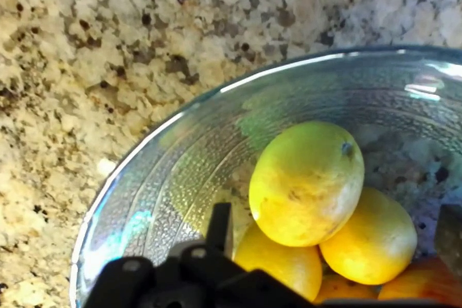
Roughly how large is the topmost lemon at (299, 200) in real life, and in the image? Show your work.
True span ≈ 6.6 cm
Opposite edges: (283, 245), (329, 123)
Apparent span = sqrt((329 - 283)^2 + (245 - 123)^2) = 130 px
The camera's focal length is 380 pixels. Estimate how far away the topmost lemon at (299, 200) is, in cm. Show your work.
Distance from the camera = focal length * true span / apparent span = 380 * 6.6 / 130 = 19.3 cm
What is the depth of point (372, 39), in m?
0.223
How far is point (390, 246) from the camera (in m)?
0.214
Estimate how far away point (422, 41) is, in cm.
22.1
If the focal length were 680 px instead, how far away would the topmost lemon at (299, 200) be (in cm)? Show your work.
Distance from the camera = focal length * true span / apparent span = 680 * 6.6 / 130 = 34.5 cm
